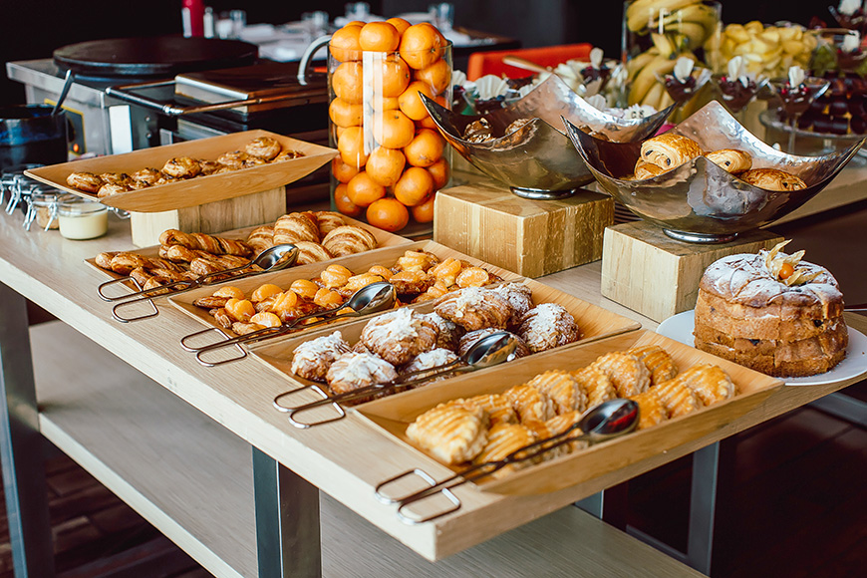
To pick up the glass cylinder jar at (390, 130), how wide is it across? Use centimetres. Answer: Roughly 18.2 cm.
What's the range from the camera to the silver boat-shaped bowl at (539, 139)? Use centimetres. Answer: The camera is 199.2 cm from the silver boat-shaped bowl at (539, 139).
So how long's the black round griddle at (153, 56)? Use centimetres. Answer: around 42.1 cm
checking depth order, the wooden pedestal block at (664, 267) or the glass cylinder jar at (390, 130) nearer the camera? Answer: That would be the wooden pedestal block.
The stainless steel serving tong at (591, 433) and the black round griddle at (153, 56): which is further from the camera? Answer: It would be the black round griddle.
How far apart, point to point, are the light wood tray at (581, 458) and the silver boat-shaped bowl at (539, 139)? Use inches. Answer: Around 25.7 in, point to point.
